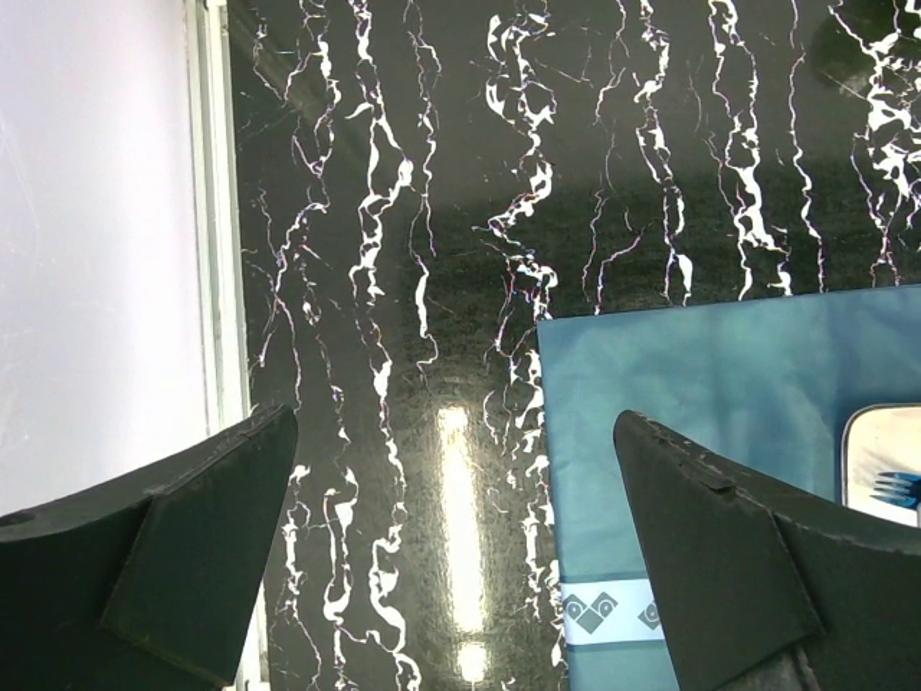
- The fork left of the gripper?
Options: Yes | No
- No
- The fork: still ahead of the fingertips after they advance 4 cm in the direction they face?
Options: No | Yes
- Yes
